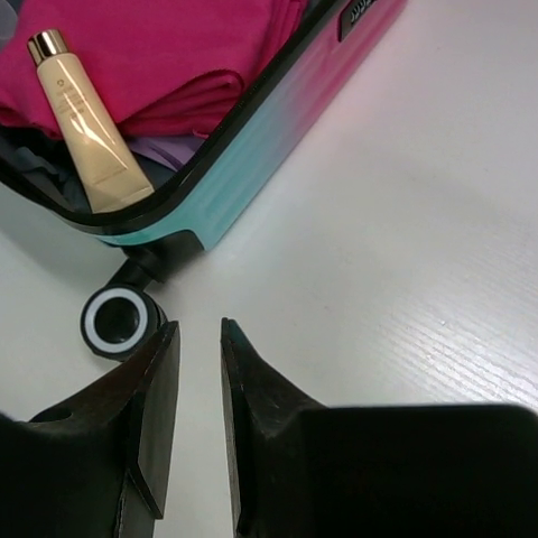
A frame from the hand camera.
Question: Want to know: the cream tube or the wheel at pixel 121,316, nearer the gripper tips?
A: the wheel
B: the cream tube
Answer: A

Question: Which of the two, the gold cap or the purple garment at pixel 172,151, is closer to the fingers of the gripper?
A: the purple garment
B: the gold cap
Answer: A

Question: Relative to my gripper, is the pink cloth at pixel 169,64 on the left or the right?
A: right
B: left
Answer: B

Question: How far does the hand have to reach forward to get level with the pink cloth?
A: 125 mm
B: 248 mm
Answer: B

